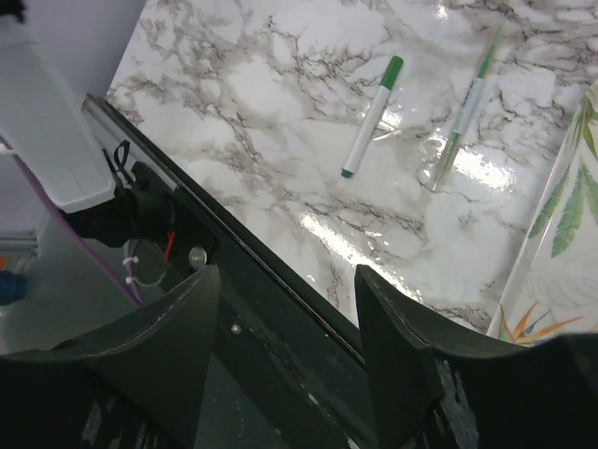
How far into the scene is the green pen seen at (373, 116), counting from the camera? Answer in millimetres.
Depth: 354 millimetres.
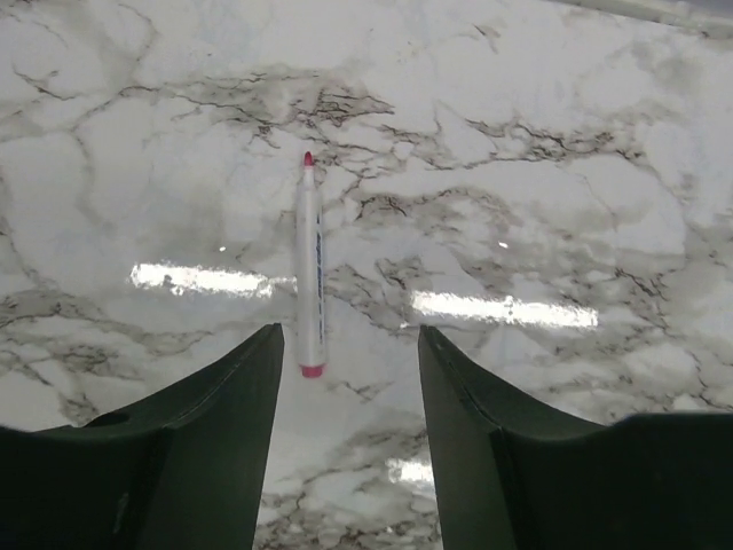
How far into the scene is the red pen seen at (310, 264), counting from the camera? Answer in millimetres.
Depth: 224 millimetres.
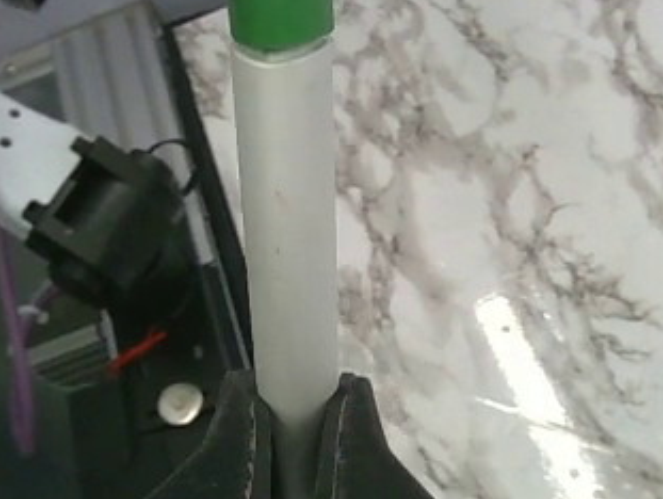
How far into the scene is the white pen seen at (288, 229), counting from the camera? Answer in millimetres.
Depth: 111 millimetres.
